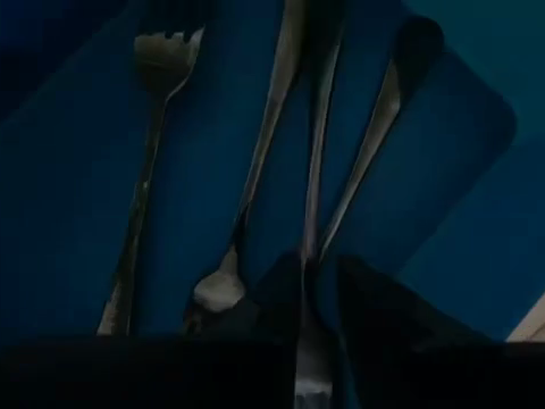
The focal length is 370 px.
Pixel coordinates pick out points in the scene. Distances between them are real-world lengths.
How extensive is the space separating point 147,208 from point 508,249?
13.7cm

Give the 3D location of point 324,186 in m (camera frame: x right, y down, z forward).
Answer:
(0.023, -0.008, 0.159)

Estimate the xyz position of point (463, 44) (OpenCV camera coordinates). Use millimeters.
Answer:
(85, -71, 158)

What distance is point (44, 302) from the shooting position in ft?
0.508

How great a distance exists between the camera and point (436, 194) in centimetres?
16.0

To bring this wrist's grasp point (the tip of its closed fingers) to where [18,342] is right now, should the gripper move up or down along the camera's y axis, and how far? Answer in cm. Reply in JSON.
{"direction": "down", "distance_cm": 3.6}

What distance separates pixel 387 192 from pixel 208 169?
7.9 cm

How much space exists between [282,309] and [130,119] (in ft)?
0.404

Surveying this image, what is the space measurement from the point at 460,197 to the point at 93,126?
0.162 meters

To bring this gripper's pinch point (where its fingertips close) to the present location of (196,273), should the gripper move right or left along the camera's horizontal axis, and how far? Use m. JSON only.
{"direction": "left", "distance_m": 0.048}

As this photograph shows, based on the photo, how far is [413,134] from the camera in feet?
0.530

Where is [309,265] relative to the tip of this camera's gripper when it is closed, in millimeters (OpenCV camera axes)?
(-1, 6, 46)

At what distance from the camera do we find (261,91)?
0.526ft

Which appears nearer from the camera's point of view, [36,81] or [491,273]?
[491,273]

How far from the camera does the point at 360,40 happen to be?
6.41 inches

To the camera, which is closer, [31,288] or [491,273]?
[491,273]

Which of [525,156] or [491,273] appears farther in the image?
[525,156]

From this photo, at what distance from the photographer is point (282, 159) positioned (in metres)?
0.158

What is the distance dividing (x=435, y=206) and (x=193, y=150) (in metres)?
0.109

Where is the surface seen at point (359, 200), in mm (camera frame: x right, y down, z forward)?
(38, -2, 160)

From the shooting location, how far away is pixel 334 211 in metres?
0.159

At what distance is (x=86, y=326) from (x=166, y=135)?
8.5 centimetres

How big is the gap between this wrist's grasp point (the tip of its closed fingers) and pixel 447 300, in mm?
47

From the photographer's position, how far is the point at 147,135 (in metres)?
0.159

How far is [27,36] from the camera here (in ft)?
0.467
